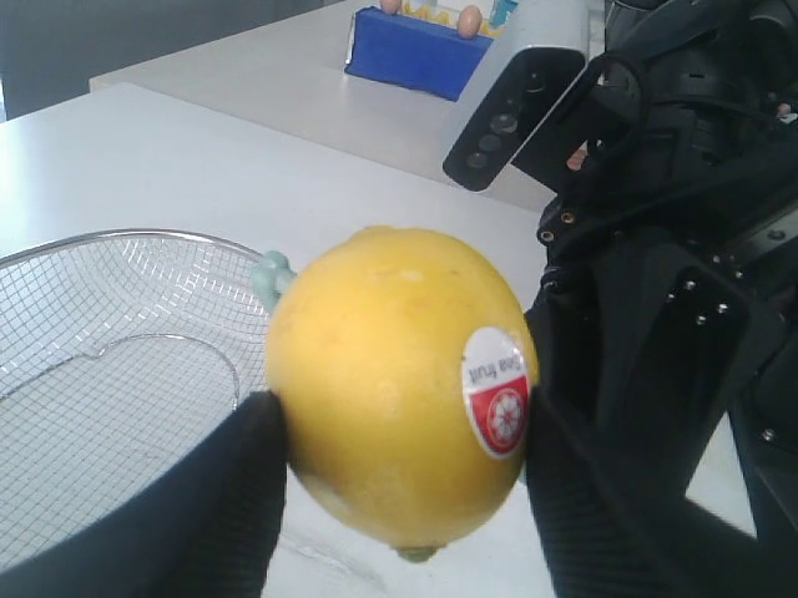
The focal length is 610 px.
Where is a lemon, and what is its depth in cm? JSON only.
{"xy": [393, 386], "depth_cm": 10.0}
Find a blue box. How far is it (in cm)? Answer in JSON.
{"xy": [417, 51], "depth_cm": 106.1}
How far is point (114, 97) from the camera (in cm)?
78.1
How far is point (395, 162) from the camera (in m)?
0.791
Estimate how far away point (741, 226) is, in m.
0.186
